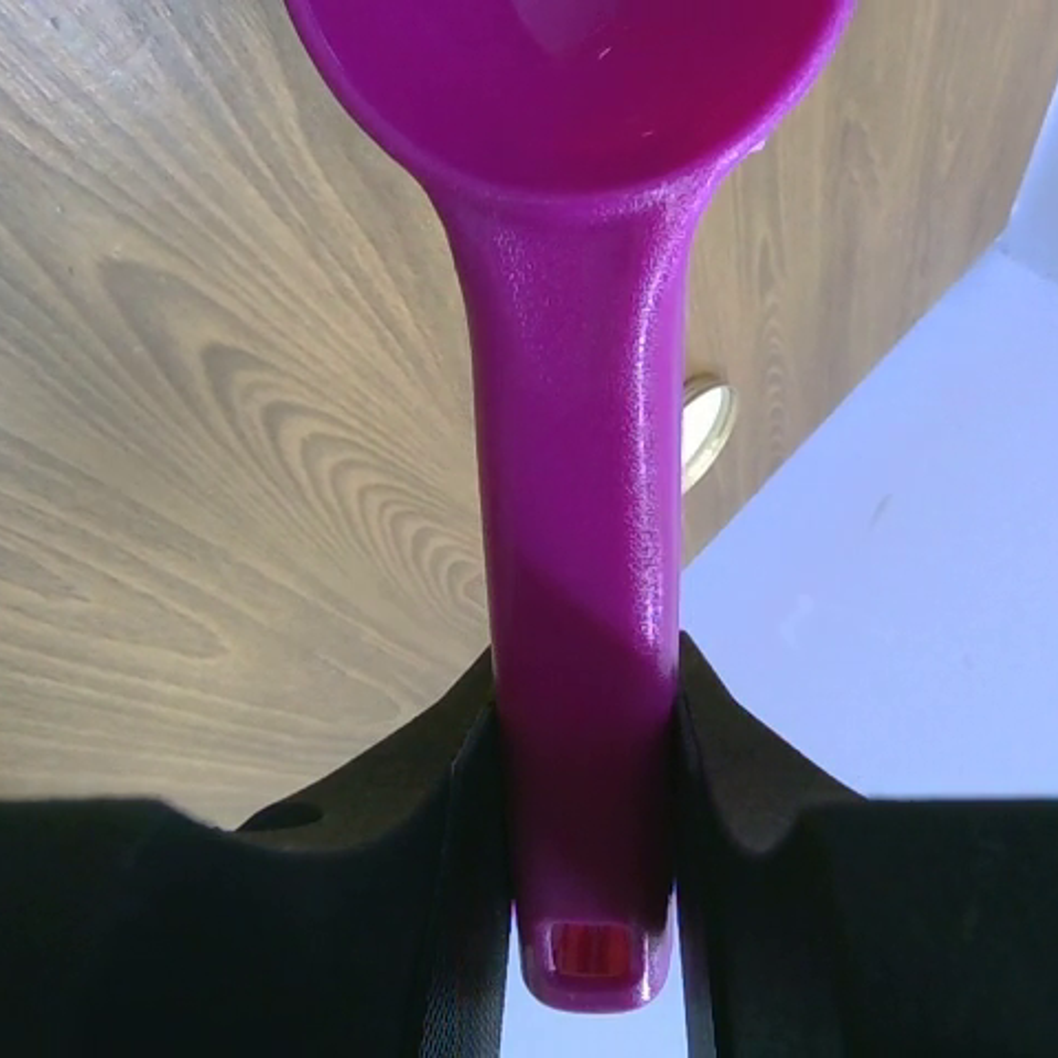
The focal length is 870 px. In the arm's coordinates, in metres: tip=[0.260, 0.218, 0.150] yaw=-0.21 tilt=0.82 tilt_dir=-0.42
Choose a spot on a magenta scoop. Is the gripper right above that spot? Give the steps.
Magenta scoop: pixel (567, 131)
Spot straight below the gripper: (168, 272)
Gap right in the picture ~ 0.011 m
Gap up in the picture ~ 0.087 m
Picture right, in the arm's axes = (cos(yaw), sin(yaw)) = (cos(-0.21), sin(-0.21)) = (0.978, -0.208)
Picture up, in the arm's axes = (-sin(yaw), cos(yaw)) = (0.208, 0.978)
Move = gap right * picture right + gap up * picture up = 0.011 * (0.978, -0.208) + 0.087 * (0.208, 0.978) = (0.029, 0.083) m
Goal = tip + move = (0.260, 0.218) + (0.029, 0.083) = (0.289, 0.301) m
Length of the move = sqrt(0.029**2 + 0.083**2) = 0.088 m
Lined up (within 0.02 m)? 0.088 >= 0.02, so no
